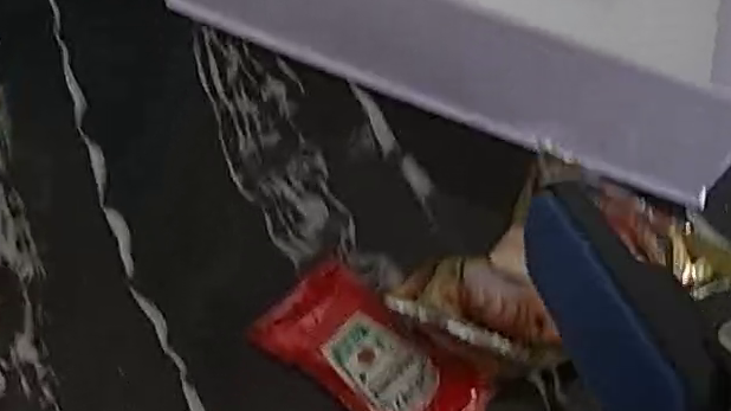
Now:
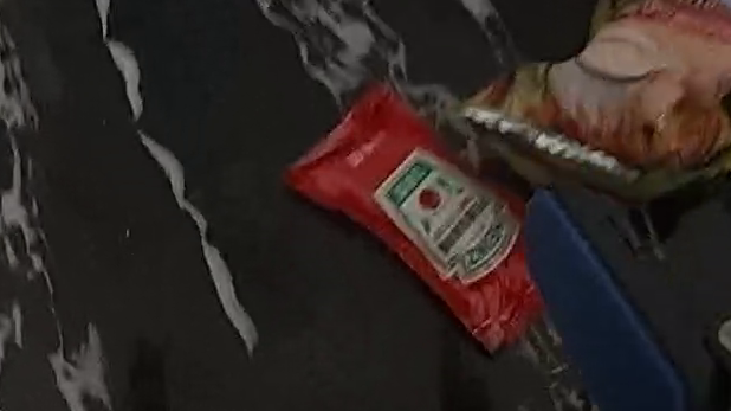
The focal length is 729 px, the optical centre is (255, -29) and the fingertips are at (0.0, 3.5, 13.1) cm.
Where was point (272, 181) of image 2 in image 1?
[240, 333]
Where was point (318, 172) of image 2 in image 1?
[277, 330]
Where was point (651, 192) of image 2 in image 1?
[542, 363]
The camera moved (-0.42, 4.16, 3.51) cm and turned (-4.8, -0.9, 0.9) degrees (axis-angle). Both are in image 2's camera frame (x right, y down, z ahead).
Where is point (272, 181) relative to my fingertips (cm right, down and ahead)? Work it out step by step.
In image 1: (240, 333)
Lens distortion: too large to triangulate
Estimated depth: about 18.1 cm
Right of the camera: about 0.4 cm
Down from the camera: about 5.4 cm
From the fingertips = (right, down, depth) - fingertips = (0.4, 5.4, 18.1) - (0.0, 3.5, 13.1) = (0.4, 1.9, 5.0) cm
Between the fingers? no
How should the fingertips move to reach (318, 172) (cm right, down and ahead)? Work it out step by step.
In image 1: (277, 330)
Lens distortion: too large to triangulate
Estimated depth: about 17.4 cm
Right of the camera = (x - centre x) * depth / focal length = (318 - 255) * 17.4 / 729 = 1.5 cm
Down from the camera = (y - centre y) * depth / focal length = (172 - (-29)) * 17.4 / 729 = 4.8 cm
From the fingertips = (right, down, depth) - fingertips = (1.5, 4.8, 17.4) - (0.0, 3.5, 13.1) = (1.5, 1.3, 4.3) cm
Between the fingers? no
